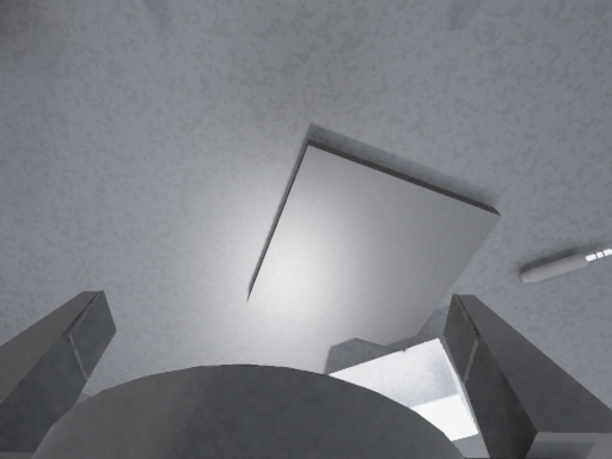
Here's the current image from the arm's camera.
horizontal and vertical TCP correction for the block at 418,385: Right 75mm; down 114mm.
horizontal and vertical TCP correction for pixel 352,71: Right 28mm; up 58mm.
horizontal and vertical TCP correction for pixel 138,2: Left 62mm; up 84mm.
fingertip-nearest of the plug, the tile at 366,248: The tile.
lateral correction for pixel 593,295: Right 180mm.
